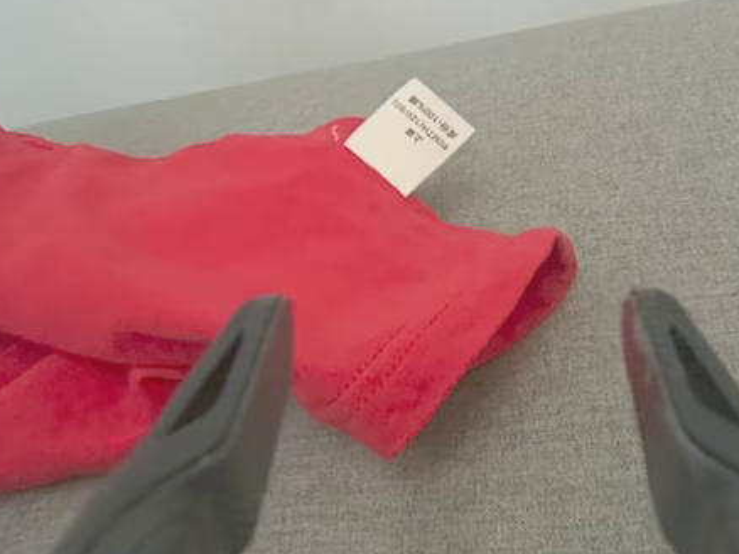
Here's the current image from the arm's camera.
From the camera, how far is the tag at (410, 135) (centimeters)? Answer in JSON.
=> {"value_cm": 24.7}
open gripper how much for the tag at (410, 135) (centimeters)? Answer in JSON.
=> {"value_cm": 3.0}
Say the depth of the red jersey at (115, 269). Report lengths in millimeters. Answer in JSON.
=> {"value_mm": 215}
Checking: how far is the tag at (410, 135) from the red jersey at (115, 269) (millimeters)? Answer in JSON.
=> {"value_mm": 90}
